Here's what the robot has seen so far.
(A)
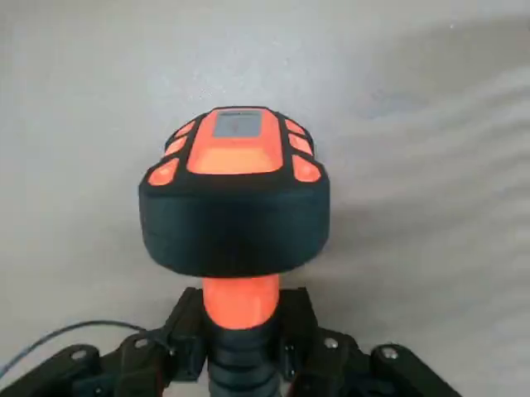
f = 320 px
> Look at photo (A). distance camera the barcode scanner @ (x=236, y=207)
8.0 cm, roughly.
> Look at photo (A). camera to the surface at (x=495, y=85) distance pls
It's 18.9 cm away.
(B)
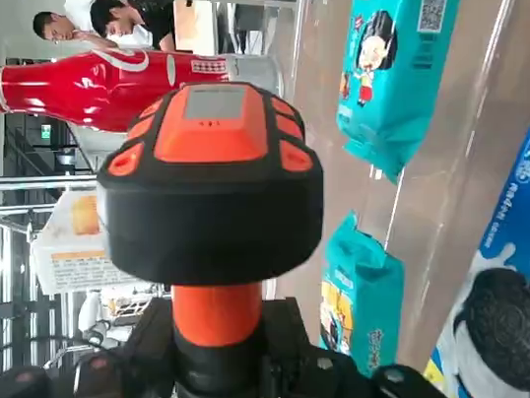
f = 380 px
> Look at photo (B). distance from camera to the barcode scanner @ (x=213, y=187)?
The depth is 7.9 cm.
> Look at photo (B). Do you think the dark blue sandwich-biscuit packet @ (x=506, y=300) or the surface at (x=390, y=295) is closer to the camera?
Looks like the dark blue sandwich-biscuit packet @ (x=506, y=300).
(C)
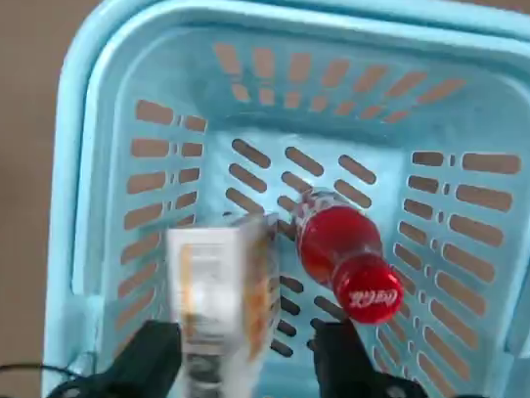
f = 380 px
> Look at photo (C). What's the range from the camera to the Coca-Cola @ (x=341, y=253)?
Somewhere near 18.2 cm.
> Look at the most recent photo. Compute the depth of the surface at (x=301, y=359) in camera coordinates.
Maybe 35.2 cm.
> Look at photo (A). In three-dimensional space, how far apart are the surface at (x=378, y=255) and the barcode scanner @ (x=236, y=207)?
approx 15.1 cm
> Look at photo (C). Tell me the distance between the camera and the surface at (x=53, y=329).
Around 16.9 cm.
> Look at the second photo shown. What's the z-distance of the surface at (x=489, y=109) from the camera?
That's 26.5 cm.
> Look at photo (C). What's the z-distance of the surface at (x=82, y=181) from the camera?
About 16.3 cm from the camera.
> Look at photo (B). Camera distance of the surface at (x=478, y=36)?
Looks like 26.5 cm.
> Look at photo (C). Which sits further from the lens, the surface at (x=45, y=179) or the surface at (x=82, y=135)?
It would be the surface at (x=45, y=179).
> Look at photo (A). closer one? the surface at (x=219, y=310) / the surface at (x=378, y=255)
The surface at (x=219, y=310) is the nearer one.
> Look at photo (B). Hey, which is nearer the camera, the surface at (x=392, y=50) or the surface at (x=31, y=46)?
It looks like the surface at (x=392, y=50) is nearer.
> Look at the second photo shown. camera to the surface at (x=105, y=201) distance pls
Its depth is about 8.2 cm.
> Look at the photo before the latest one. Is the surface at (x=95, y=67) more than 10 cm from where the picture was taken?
yes
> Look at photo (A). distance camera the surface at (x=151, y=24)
That's 18.6 cm.
